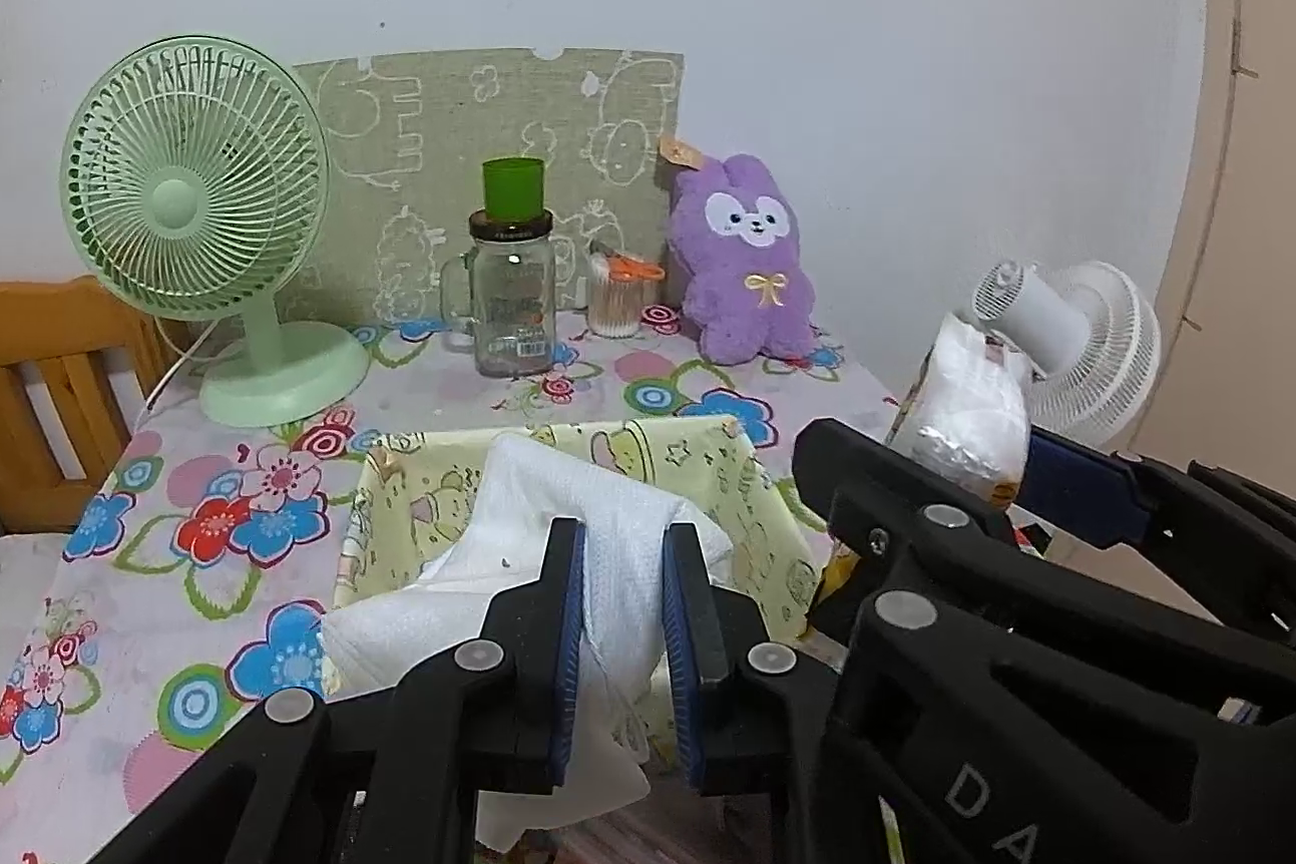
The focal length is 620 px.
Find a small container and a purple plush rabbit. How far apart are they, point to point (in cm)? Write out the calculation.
Small container: at (625, 301), depth: about 60.5 cm
Purple plush rabbit: at (744, 264), depth: about 56.8 cm
Difference across the image: about 11.6 cm
Depth difference = 60.5 - 56.8 = 3.7 cm
Total distance = sqrt(difference across the image^2 + depth difference^2) = sqrt(11.6^2 + 3.7^2) = 12.2 cm
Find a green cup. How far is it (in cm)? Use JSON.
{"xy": [514, 189], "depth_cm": 47.9}
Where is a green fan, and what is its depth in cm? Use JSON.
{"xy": [207, 220], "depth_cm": 33.6}
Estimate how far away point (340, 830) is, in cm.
5.5
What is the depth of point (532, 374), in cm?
55.4
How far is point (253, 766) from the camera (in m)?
0.049
